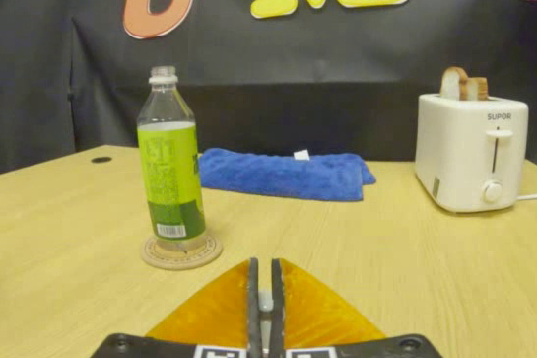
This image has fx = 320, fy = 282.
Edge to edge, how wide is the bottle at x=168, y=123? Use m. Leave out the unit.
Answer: 0.056
